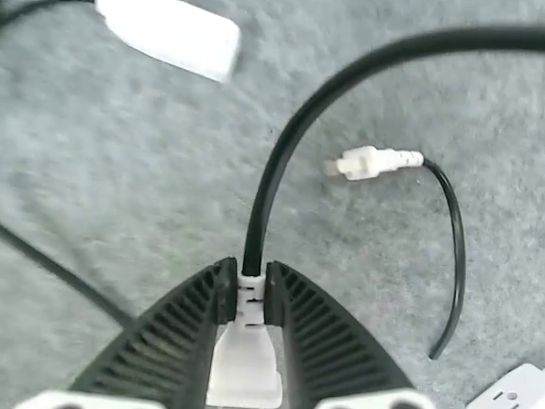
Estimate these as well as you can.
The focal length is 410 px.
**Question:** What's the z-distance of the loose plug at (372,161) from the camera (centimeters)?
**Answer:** 20.6 centimeters

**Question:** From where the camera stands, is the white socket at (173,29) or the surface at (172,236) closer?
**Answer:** the white socket at (173,29)

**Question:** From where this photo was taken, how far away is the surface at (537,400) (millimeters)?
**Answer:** 222 millimeters

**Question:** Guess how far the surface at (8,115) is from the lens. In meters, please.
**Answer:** 0.184 meters

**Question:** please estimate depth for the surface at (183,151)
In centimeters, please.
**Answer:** 19.9 centimeters

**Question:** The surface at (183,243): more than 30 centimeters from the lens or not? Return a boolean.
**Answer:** false

